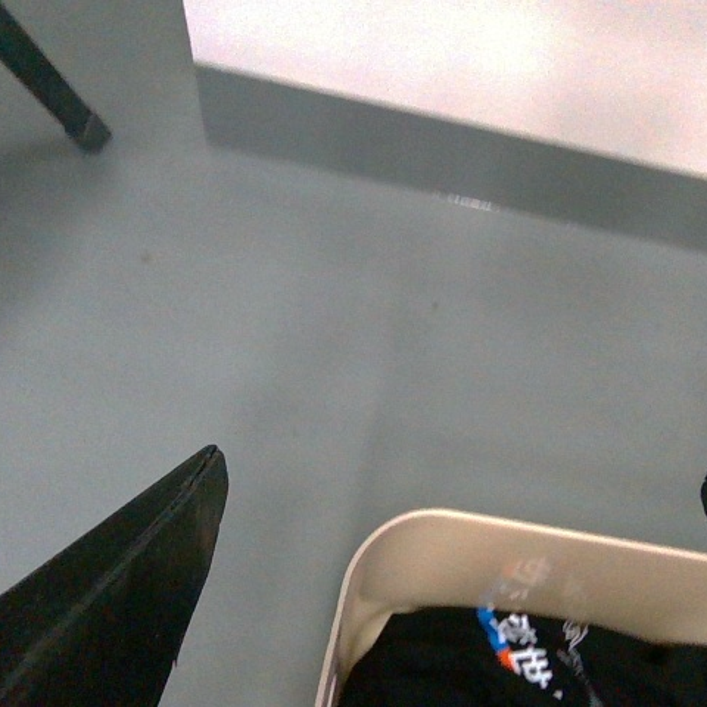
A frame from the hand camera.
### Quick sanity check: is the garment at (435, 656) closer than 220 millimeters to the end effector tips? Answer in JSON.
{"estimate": false}

